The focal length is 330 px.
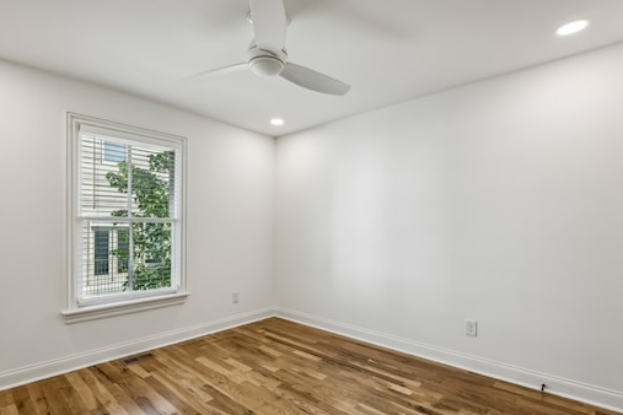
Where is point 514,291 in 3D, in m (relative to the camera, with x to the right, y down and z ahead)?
(1.63, 0.69, 2.79)

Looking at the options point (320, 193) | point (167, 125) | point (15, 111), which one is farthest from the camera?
point (320, 193)

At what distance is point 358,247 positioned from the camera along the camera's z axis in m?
3.79

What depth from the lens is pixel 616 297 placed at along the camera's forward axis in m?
2.39

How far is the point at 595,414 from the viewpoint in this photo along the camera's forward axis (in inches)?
90.8

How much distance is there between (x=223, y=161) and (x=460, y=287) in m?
2.91

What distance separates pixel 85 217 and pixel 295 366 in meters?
2.30

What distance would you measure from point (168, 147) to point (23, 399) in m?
2.46

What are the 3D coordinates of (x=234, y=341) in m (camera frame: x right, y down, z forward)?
(-0.84, 1.45, 3.48)

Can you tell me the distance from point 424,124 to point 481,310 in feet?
5.80

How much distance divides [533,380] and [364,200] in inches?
83.3

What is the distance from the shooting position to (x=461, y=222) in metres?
3.07

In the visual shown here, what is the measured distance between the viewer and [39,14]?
6.35 ft

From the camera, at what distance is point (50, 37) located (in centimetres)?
218

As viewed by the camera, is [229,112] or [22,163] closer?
[22,163]

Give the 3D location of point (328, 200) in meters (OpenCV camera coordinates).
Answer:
(0.19, -0.08, 4.09)

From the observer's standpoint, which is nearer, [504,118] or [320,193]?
[504,118]

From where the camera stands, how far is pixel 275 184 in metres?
4.69

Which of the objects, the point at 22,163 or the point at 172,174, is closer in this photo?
the point at 22,163

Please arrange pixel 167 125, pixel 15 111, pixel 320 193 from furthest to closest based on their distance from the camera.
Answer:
pixel 320 193, pixel 167 125, pixel 15 111

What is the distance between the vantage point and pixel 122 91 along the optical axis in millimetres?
3102

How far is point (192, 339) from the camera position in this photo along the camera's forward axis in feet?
11.6

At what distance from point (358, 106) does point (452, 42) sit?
1.29 metres
